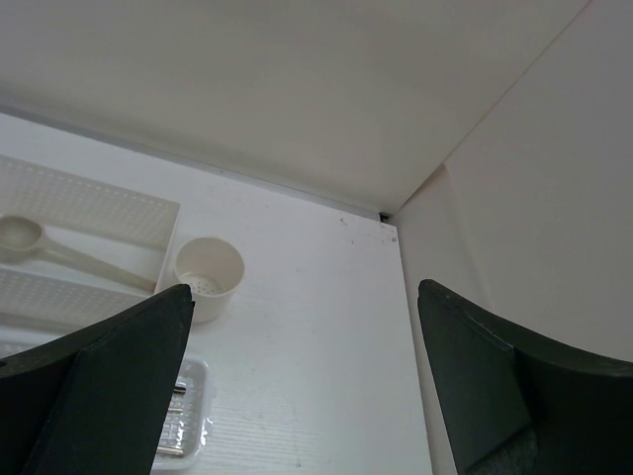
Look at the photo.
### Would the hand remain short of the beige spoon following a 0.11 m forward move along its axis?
Yes.

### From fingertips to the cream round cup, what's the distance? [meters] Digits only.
0.36

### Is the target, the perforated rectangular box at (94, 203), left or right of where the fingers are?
left

